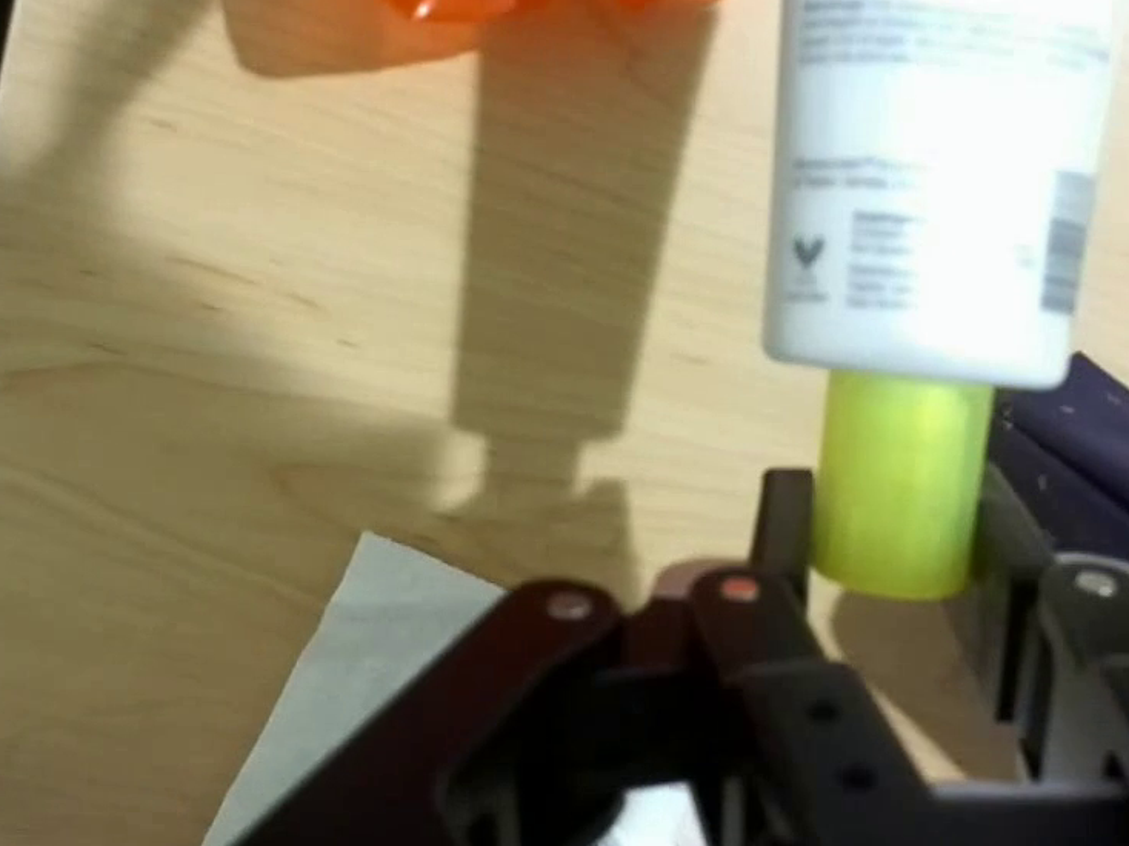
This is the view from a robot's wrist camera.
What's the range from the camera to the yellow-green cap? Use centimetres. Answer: 15.1 centimeters
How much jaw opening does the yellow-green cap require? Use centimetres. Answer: 2.2 centimeters
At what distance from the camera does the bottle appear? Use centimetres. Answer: 14.0 centimeters
